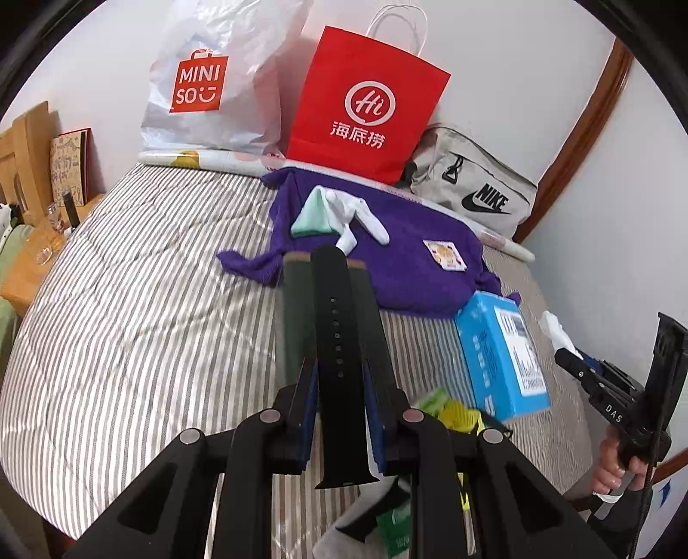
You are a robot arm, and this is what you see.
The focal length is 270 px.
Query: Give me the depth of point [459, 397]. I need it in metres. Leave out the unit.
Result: 0.262
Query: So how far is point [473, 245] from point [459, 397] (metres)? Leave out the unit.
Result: 0.279
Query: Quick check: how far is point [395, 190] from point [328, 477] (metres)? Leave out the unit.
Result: 0.440
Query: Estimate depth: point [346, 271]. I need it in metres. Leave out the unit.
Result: 0.142
